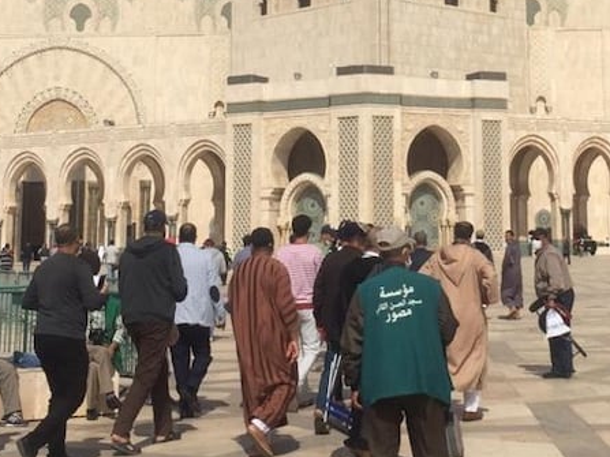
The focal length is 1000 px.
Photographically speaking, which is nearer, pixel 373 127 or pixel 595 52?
pixel 373 127

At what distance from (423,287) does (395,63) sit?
2553cm

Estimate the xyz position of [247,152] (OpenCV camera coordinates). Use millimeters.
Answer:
(-1608, -2232, 29390)

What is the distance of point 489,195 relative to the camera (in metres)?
28.0

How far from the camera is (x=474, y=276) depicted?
6528mm

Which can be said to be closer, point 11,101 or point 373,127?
point 373,127

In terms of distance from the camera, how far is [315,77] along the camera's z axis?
101 feet

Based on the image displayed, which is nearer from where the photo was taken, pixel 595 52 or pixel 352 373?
pixel 352 373

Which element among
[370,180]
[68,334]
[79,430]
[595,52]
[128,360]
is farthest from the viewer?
[595,52]

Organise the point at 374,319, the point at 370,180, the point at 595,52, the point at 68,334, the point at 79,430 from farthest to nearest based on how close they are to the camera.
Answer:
the point at 595,52 > the point at 370,180 > the point at 79,430 > the point at 68,334 > the point at 374,319

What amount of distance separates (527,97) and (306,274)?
2681 cm

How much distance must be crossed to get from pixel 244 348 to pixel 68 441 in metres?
1.57

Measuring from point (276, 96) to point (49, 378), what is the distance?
23.4 metres

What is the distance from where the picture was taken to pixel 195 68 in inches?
1603

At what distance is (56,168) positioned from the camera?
34.8 meters

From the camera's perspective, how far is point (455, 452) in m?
5.55

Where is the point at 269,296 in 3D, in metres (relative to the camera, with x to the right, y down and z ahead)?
(-0.20, 0.41, 6.29)

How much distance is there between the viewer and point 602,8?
4056cm

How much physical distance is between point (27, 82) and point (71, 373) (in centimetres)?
3818

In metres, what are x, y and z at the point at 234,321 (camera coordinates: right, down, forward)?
(-0.43, 0.57, 6.50)

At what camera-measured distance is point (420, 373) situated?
435cm

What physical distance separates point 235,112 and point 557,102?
15833 mm

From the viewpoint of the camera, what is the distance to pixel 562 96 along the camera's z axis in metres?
39.6
